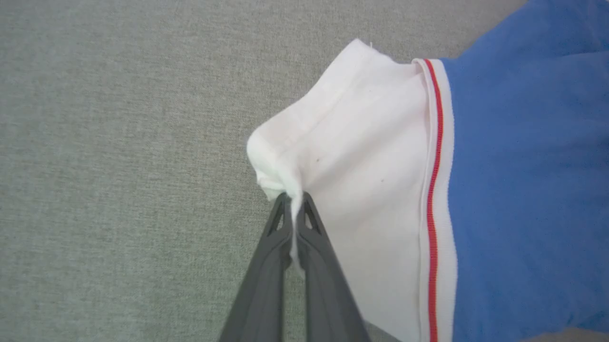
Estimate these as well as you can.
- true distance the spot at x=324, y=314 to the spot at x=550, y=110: 19.4 centimeters
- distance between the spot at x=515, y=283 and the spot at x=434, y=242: 5.1 centimeters
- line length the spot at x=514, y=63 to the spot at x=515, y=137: 5.7 centimeters
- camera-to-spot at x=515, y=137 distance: 14.3 centimeters
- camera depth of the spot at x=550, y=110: 14.6 centimeters
